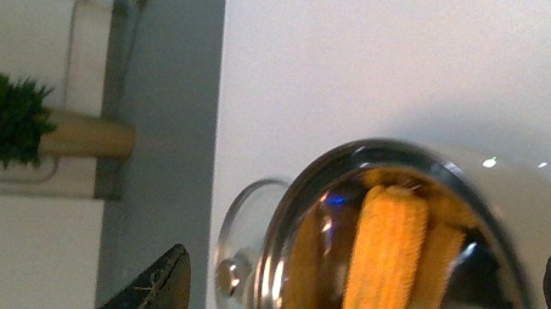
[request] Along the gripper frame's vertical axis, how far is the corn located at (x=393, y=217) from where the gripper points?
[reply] Down 138 millimetres
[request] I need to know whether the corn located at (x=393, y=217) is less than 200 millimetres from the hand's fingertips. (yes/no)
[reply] No
